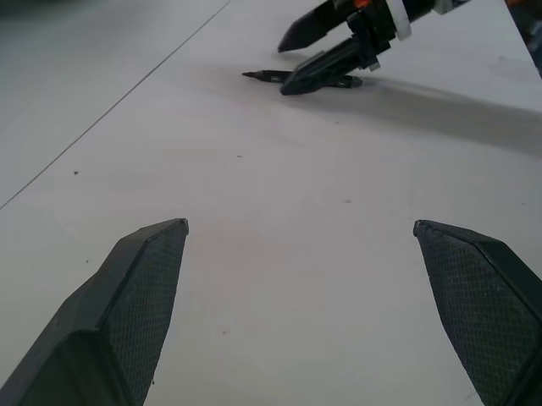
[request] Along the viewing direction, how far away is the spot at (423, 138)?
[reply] 274mm.
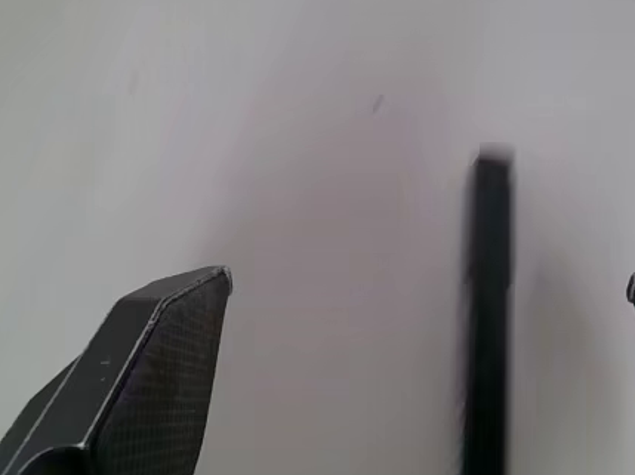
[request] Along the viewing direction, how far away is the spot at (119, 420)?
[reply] 63mm.
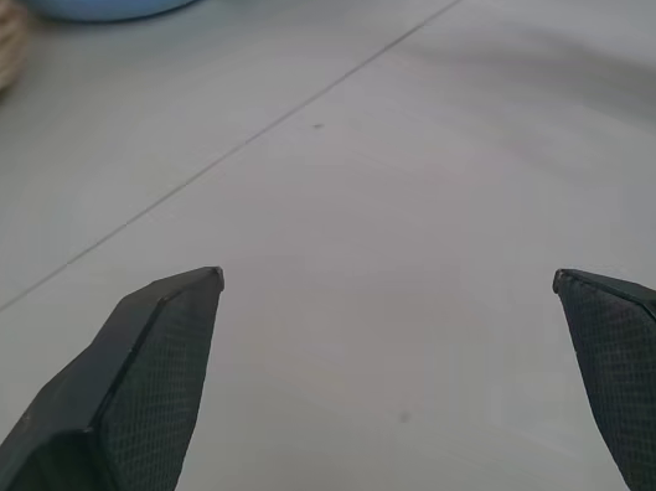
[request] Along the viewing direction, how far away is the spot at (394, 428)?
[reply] 149mm.
